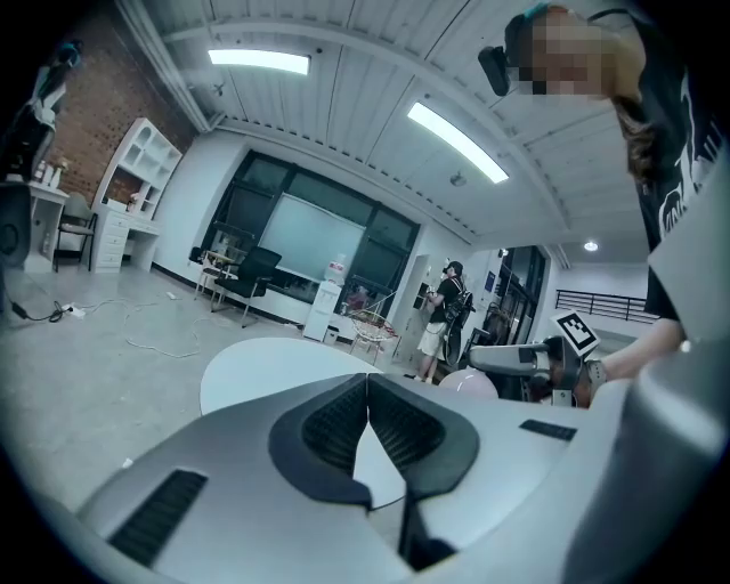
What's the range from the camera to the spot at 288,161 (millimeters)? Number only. 2485
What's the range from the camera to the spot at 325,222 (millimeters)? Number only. 2822
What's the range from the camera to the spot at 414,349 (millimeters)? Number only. 2612
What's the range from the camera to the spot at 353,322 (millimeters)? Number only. 2797
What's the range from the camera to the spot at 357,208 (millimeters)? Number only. 2963
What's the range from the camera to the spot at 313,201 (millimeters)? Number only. 2756
